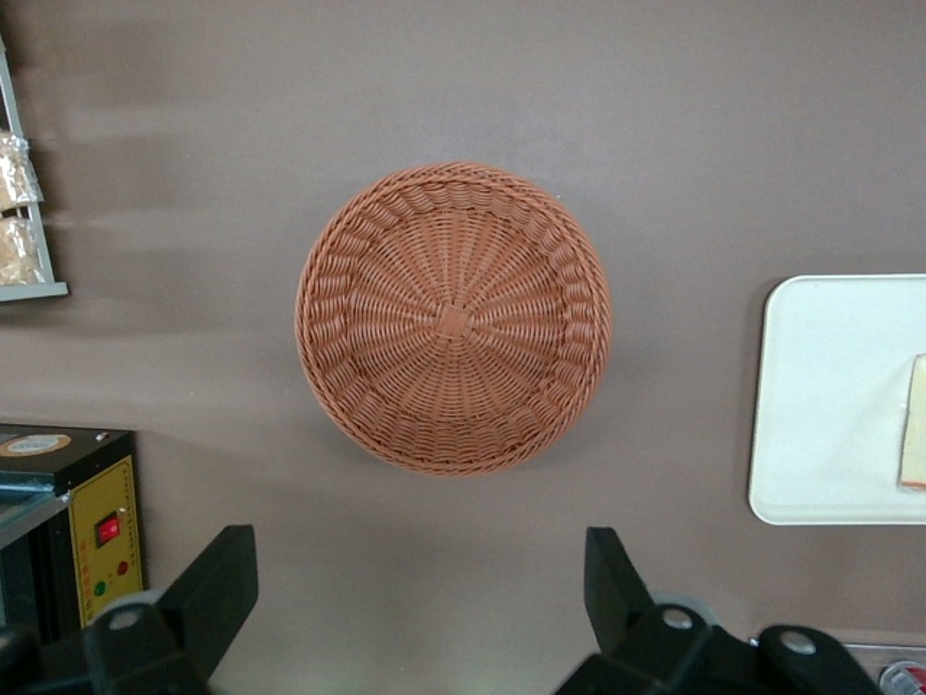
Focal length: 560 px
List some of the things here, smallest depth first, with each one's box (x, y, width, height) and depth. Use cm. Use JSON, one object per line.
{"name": "black and yellow machine", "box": [0, 424, 145, 219], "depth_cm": 50.3}
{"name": "clear plastic food package", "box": [0, 217, 46, 68], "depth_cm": 53.5}
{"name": "brown wicker basket", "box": [295, 162, 316, 314], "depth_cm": 56.2}
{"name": "white tray", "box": [749, 275, 177, 249], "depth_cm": 56.8}

